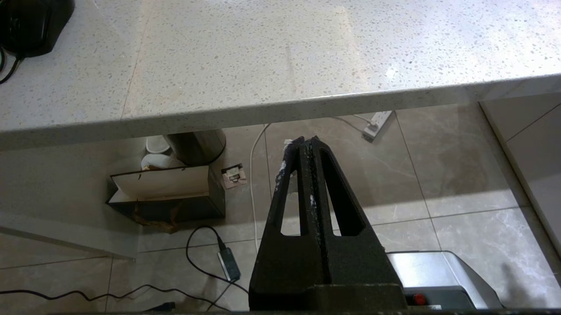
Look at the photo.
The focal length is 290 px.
Operator: How far does the camera sit from the spot at pixel 537,53? Give it in millimeters.
Robot: Roughly 330 mm.
Operator: How far into the scene is the spot at pixel 463,228, counting from the camera? Give it in millimeters.
Robot: Roughly 1063 mm.
Operator: The spot at pixel 67,230 — depth? Give it in millimeters.
Robot: Roughly 744 mm.
Operator: How far is the spot at pixel 169,223 from where the picture was taken? Give it in millimeters.
Robot: Roughly 1008 mm.
Operator: How far from the camera would you say the spot at pixel 460,247 is? Give it in millimeters.
Robot: Roughly 1034 mm.
Operator: What's the range from the camera to the spot at pixel 9,285? Give it in millimeters.
Robot: Roughly 1044 mm.
Operator: What is the direct line distance between the spot at pixel 460,247 and the spot at pixel 258,180? Give it in millimeters.
Robot: Roughly 806 mm.
Operator: What distance separates the spot at pixel 9,285 from the spot at pixel 537,53? Give it in millimeters.
Robot: Roughly 1605 mm.
